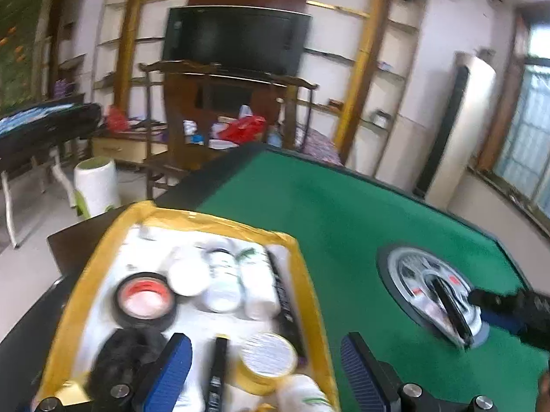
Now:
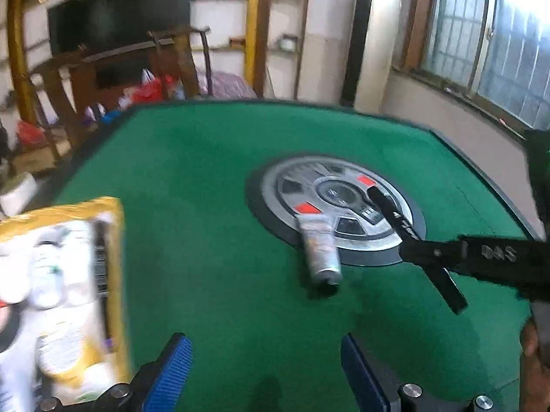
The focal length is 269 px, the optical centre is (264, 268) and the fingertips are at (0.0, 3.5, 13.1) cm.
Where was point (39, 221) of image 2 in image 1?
[209, 226]
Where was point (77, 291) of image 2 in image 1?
[260, 307]
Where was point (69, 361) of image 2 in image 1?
[277, 368]
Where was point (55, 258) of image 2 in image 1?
[236, 270]
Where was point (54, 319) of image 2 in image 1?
[228, 324]
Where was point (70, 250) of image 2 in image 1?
[257, 269]
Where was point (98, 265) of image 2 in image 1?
[278, 291]
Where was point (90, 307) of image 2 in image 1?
[267, 325]
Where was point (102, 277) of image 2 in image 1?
[284, 302]
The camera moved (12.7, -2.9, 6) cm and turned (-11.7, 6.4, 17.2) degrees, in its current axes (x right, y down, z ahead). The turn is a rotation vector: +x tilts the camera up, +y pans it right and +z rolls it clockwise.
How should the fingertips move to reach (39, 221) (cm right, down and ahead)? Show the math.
Match in image 1: (209, 226)
Lens distortion: too large to triangulate
Depth ≈ 20.3 cm
Right of the camera ≈ -23.4 cm
Down from the camera ≈ -4.9 cm
From the fingertips = (right, down, depth) - fingertips = (-23.4, -4.9, 20.3) - (0.0, 3.5, 13.1) = (-23.4, -8.4, 7.2) cm
Between the fingers? no
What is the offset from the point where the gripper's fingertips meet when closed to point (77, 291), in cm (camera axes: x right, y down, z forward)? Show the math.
Match in image 1: (260, 307)
Lens distortion: too large to triangulate
Depth ≈ 17.6 cm
Right of the camera ≈ -14.9 cm
Down from the camera ≈ 1.9 cm
From the fingertips = (right, down, depth) - fingertips = (-14.9, 1.9, 17.6) - (0.0, 3.5, 13.1) = (-14.9, -1.6, 4.5) cm
Between the fingers? no
